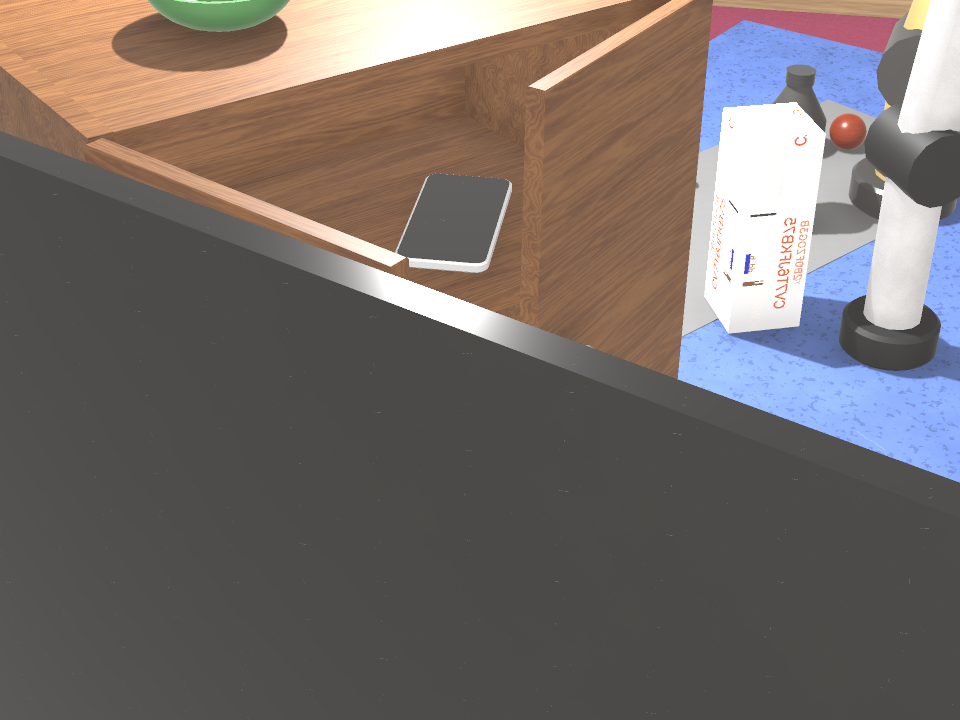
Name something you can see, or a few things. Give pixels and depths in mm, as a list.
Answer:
- box (763, 216): 1448 mm

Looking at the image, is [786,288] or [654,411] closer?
[654,411]

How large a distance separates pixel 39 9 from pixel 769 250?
70.5cm

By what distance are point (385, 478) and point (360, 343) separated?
0.231ft

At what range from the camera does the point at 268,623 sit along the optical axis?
33.39 inches

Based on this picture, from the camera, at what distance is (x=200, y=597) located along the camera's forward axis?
0.876 m

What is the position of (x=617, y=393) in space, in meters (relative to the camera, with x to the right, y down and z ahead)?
(0.055, 0.013, 0.630)

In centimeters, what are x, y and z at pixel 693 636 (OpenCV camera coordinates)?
(8.9, 11.6, 66.5)

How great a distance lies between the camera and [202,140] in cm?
126.5

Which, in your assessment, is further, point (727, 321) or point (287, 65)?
point (727, 321)

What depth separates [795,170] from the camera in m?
1.429

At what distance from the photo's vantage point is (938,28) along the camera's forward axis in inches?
51.74

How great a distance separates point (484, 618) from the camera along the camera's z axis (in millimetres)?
740

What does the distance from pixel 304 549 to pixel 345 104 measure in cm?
61.7

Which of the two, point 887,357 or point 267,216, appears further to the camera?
point 887,357

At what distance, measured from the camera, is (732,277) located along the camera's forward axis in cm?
148.3

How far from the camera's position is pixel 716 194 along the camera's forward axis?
1.503 meters

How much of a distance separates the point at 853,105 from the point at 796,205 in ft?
1.909
